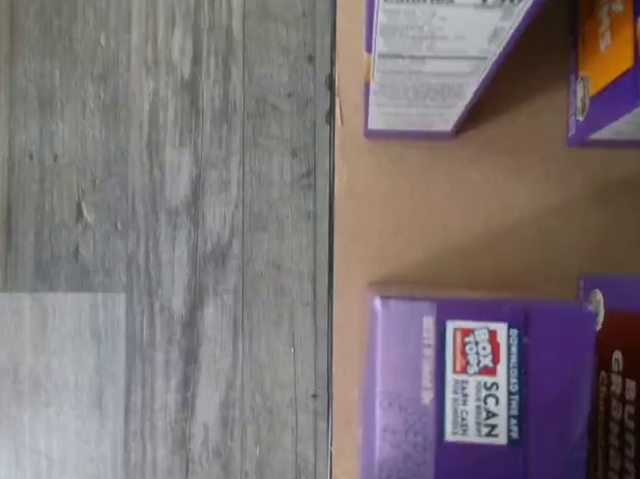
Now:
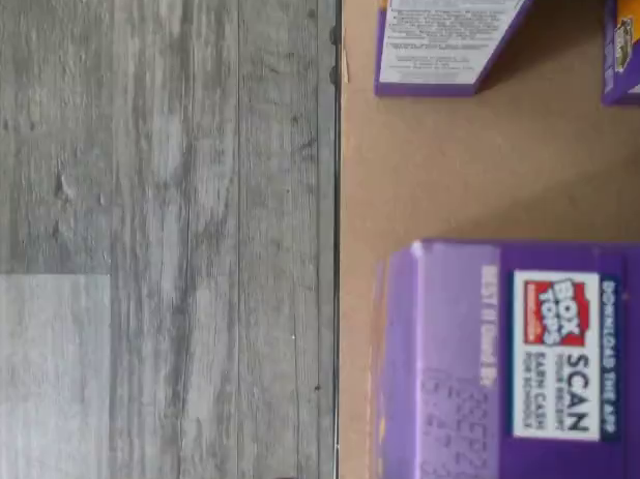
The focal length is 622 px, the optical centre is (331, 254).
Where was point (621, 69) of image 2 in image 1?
[581, 118]
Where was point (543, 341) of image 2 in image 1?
[466, 372]
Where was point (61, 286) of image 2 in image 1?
[81, 303]
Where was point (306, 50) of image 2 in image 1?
[304, 89]
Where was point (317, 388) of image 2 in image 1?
[313, 396]
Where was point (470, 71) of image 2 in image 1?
[446, 122]
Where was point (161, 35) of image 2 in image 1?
[173, 76]
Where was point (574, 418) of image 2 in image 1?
[488, 428]
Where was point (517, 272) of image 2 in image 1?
[448, 321]
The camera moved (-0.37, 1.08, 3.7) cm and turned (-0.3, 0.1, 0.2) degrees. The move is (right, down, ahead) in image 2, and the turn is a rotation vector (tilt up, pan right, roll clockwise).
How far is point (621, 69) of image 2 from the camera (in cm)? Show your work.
Match in image 1: (581, 118)
Lens distortion: small
With the camera's turn undone = (581, 118) rotated by (0.3, -0.1, -0.2) degrees = (580, 114)
Parallax in y = 114 - 69 = 45 px
Pixels from centre = 114 - 254 = -140 px
Depth = (focal length · move down - pixels from centre · move ahead) / parallax = (622 · 1.08 - (-140) · 3.7) / 45 = (671.76 - (-518)) / 45 = 1189.76 / 45 = 26.4 cm
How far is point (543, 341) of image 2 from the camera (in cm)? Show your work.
Match in image 1: (466, 372)
Lens distortion: small
With the camera's turn undone = (466, 372) rotated by (0.3, -0.1, -0.2) degrees = (465, 368)
Parallax in x = 465 - 543 = -78 px
Pixels from centre = 465 - 331 = 134 px
Depth = (focal length · move right - pixels from centre · move ahead) / parallax = (622 · (-0.37) - 134 · 3.7) / (-78) = (-230.14 - 495.8) / (-78) = -725.94 / (-78) = 9.3 cm
